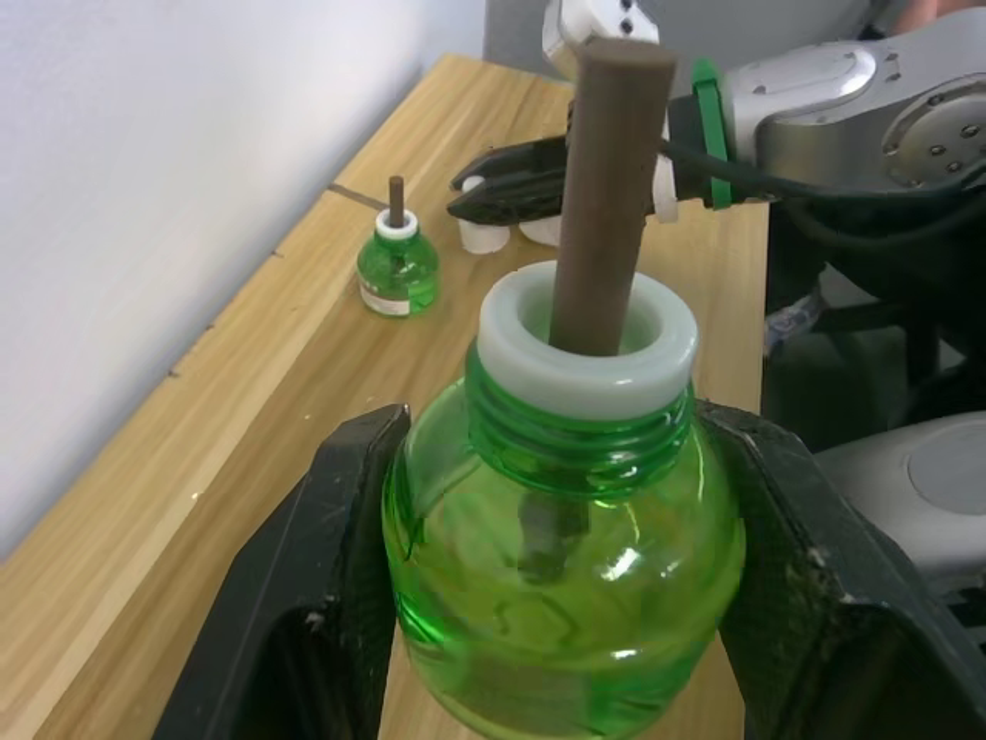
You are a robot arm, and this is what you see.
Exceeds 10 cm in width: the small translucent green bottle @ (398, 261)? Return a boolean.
False
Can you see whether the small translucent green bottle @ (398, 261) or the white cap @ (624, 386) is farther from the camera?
The small translucent green bottle.
